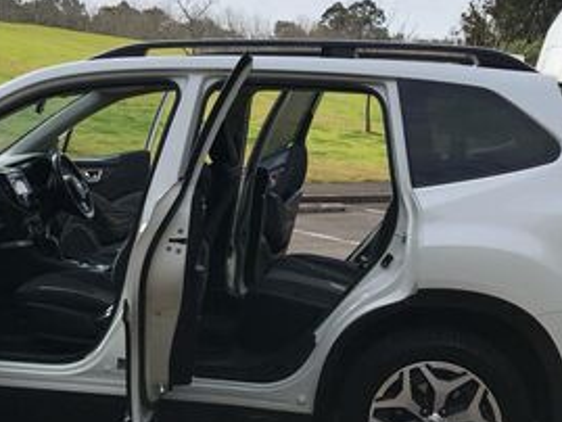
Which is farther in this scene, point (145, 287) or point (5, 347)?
point (5, 347)

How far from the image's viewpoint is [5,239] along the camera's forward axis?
4840mm

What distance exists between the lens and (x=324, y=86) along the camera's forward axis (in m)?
4.12

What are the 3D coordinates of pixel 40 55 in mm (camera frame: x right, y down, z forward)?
(-9830, -6369, 41894)

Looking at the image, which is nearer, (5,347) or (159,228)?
(159,228)

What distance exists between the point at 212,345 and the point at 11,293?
969 millimetres

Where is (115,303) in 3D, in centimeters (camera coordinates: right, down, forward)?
(-65, 36, 402)

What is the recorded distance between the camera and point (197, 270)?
362cm

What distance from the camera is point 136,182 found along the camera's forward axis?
6.02 m

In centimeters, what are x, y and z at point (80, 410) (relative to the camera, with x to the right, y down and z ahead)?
(-96, 95, 488)

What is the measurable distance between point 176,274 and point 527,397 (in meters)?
1.39

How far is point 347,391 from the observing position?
393cm

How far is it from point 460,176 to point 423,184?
142 mm

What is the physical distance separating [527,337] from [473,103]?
2.98 feet

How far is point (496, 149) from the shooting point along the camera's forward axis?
3971 millimetres

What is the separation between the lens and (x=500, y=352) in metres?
3.92

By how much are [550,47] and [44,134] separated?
2.50 m

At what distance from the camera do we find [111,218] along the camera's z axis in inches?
230

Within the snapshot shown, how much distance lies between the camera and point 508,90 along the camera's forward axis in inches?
159

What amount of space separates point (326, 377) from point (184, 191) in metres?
0.96
